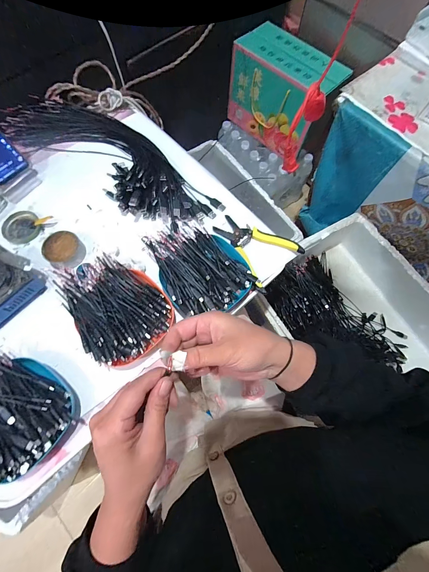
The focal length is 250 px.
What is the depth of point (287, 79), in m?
0.769
